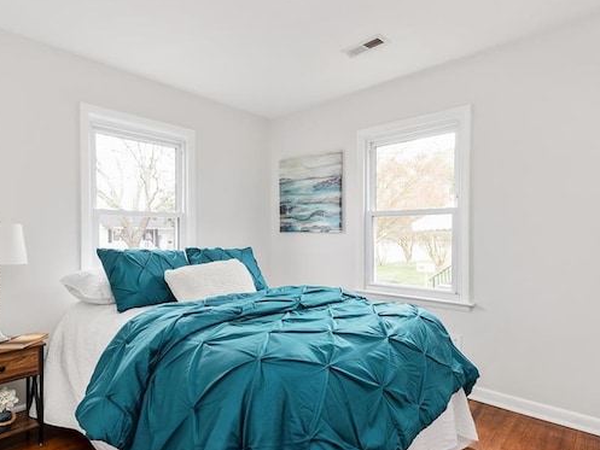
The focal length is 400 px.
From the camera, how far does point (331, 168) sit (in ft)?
12.4

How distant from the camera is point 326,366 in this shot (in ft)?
4.54

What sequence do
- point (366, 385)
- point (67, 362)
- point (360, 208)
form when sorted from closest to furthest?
point (366, 385)
point (67, 362)
point (360, 208)

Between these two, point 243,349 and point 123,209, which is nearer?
point 243,349

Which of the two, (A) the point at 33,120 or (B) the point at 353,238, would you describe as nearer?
(A) the point at 33,120

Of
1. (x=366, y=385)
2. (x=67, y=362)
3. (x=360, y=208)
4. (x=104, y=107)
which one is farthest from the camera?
(x=360, y=208)

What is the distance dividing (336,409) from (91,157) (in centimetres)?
256

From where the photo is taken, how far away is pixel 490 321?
2.83 metres

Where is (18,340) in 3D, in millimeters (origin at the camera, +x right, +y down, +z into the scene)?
(-1600, 659, 2169)

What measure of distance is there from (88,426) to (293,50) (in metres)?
2.48

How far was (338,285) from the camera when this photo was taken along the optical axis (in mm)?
3689

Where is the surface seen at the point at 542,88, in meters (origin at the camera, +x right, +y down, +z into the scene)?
(1.55, -0.87, 2.65)

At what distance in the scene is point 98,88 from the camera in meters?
2.87

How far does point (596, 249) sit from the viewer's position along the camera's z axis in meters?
2.44

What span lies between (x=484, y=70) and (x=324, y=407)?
2628mm

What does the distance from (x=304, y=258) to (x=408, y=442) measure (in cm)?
255

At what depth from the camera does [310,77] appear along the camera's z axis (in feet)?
10.6

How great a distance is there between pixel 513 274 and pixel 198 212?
252 cm

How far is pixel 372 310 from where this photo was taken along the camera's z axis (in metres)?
2.08

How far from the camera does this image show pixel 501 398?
9.06ft

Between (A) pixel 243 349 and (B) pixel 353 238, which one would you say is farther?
(B) pixel 353 238

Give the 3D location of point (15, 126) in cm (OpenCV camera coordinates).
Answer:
(-180, -62, 243)

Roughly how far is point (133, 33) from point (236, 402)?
231 cm
